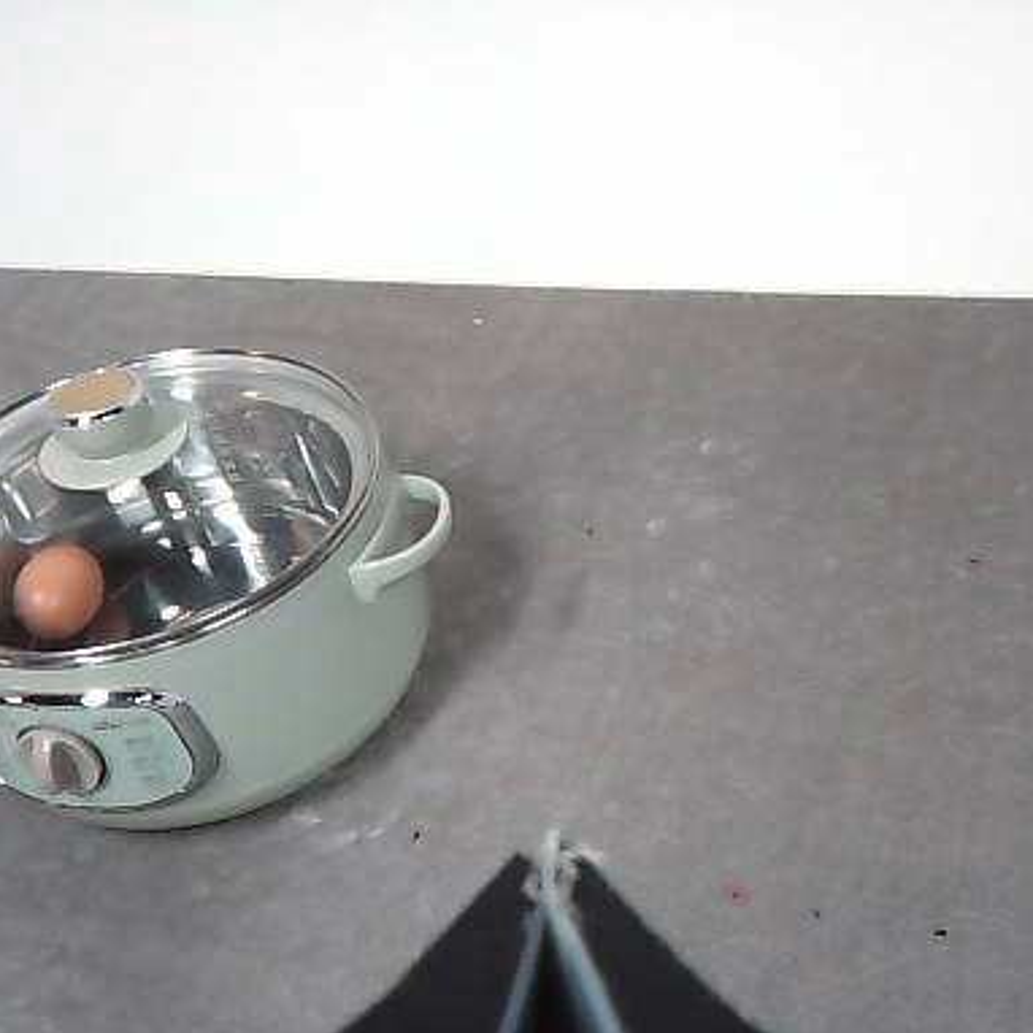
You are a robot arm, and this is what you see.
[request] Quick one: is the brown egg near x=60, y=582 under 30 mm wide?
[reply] nope
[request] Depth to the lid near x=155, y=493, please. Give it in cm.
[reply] about 65.4 cm
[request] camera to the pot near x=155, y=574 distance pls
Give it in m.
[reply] about 0.671 m
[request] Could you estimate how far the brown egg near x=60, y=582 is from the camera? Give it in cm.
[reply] about 62.9 cm
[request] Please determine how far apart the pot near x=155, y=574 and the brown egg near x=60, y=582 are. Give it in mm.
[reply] about 54 mm
